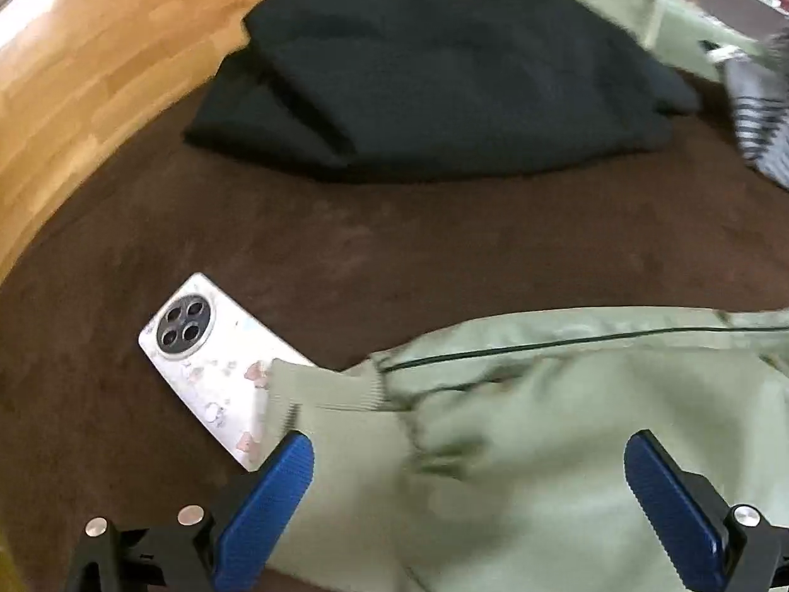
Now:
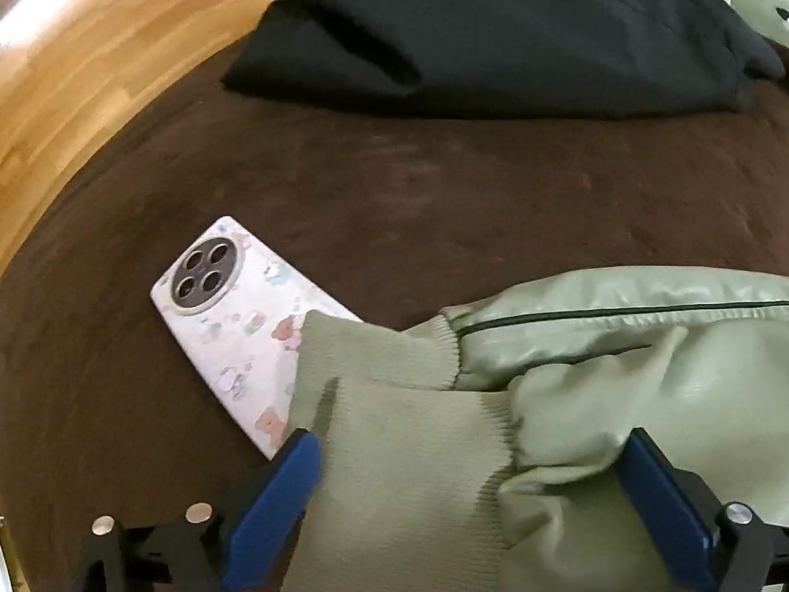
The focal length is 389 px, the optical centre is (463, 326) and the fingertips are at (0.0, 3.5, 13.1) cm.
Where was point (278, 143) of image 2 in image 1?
[237, 205]
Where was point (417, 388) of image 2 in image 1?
[353, 413]
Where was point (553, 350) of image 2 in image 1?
[451, 381]
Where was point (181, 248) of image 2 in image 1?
[161, 301]
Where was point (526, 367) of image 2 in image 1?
[432, 395]
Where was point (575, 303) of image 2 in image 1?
[471, 346]
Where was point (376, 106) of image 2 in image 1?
[320, 173]
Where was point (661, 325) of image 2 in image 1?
[539, 359]
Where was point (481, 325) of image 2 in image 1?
[397, 366]
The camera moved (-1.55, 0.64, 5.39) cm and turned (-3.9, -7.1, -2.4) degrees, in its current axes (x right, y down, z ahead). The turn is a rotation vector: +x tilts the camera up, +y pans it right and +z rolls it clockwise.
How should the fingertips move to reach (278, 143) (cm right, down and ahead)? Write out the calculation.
In image 1: (237, 205)
Lens distortion: too large to triangulate
Depth ≈ 25.8 cm
Right of the camera ≈ -14.7 cm
Down from the camera ≈ -14.5 cm
From the fingertips = (right, down, depth) − fingertips = (-14.7, -14.5, 25.8) − (0.0, 3.5, 13.1) = (-14.7, -18.0, 12.7) cm
If I closed now, would that point be between the fingertips? no
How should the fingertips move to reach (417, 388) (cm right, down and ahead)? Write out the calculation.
In image 1: (353, 413)
Lens distortion: too large to triangulate
Depth ≈ 13.7 cm
Right of the camera = (x − centre x) × depth / focal length = (417 − 463) × 13.7 / 389 = -1.6 cm
Down from the camera = (y − centre y) × depth / focal length = (388 − 326) × 13.7 / 389 = 2.2 cm
From the fingertips = (right, down, depth) − fingertips = (-1.6, 2.2, 13.7) − (0.0, 3.5, 13.1) = (-1.6, -1.3, 0.6) cm
If I closed now, would that point be between the fingertips? maybe
